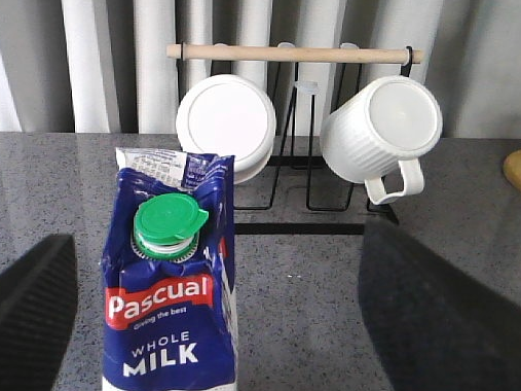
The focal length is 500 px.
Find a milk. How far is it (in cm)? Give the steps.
Location: (172, 310)
Opposite edges: (102, 274), (234, 274)
Span in the image = 234 - 102 = 132 px
Physical span ≈ 6.1 cm
Distance from the camera = focal length · physical span / span in the image = 500 · 6.1 / 132 = 23.1 cm
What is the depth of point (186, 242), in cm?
22.5
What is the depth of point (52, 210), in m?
0.528
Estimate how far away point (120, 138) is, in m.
0.662
